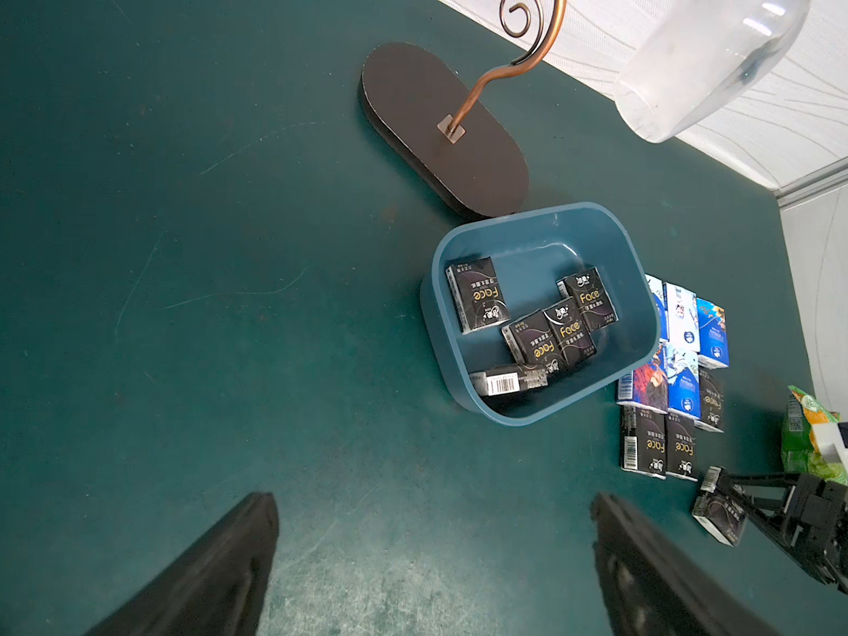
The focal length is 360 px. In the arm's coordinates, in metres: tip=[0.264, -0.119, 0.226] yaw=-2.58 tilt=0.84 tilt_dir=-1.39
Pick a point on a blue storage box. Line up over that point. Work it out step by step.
Blue storage box: pixel (538, 245)
Where the gripper would land: (333, 460)
Error right in the image ≈ 0.206 m
Error up in the image ≈ 0.208 m
Image right, in the arm's axes = (cos(yaw), sin(yaw)) = (cos(-2.58), sin(-2.58)) = (-0.846, -0.533)
Image up, in the arm's axes = (-sin(yaw), cos(yaw)) = (0.533, -0.846)
Move = error right × image right + error up × image up = 0.206 × (-0.846, -0.533) + 0.208 × (0.533, -0.846) = (-0.063, -0.286) m
Goal = tip + move = (0.264, -0.119) + (-0.063, -0.286) = (0.201, -0.405) m
Distance to move = √((-0.063)² + (-0.286)²) = 0.293 m
Lined up to begin with (within 0.02 m)? 0.293 ≥ 0.02, so no
